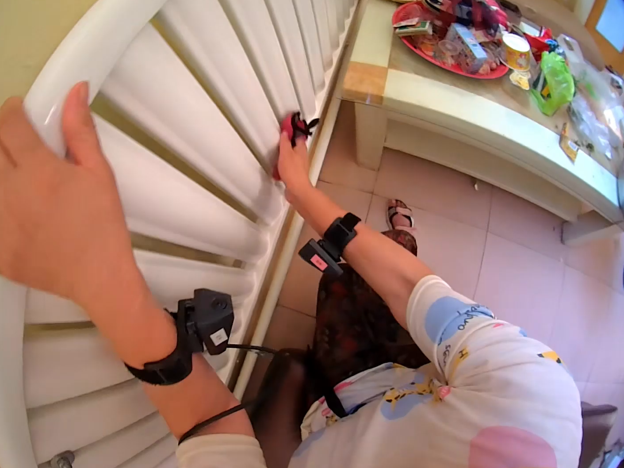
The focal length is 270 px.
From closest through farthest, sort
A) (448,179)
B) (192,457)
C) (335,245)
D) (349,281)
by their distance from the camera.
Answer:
(192,457)
(335,245)
(349,281)
(448,179)

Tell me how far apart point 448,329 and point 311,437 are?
0.209 metres

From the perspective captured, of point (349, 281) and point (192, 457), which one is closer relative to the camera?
point (192, 457)

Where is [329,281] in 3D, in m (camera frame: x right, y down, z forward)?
(0.036, 0.099, 0.562)

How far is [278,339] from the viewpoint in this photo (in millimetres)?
918

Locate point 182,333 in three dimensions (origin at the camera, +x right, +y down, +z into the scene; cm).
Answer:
(-9.5, 7.5, 17.8)

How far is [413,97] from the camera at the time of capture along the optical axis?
1.747ft

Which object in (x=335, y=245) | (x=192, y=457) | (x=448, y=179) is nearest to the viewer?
(x=192, y=457)

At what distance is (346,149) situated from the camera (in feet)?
3.427

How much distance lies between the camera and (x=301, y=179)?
0.397 metres

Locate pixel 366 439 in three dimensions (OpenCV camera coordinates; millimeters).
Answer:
(60, 198, 206)

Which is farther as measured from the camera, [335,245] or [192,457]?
[335,245]

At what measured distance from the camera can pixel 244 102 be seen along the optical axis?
0.308 metres

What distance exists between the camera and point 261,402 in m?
0.563

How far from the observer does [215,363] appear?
0.497m

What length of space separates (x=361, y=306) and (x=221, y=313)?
1.286 feet

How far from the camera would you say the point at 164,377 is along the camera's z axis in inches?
6.31

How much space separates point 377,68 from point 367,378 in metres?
0.679

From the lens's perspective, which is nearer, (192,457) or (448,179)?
(192,457)

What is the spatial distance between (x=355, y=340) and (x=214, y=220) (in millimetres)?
368

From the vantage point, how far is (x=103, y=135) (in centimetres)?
13.8

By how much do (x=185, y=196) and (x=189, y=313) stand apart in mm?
125

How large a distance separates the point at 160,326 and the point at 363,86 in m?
0.611
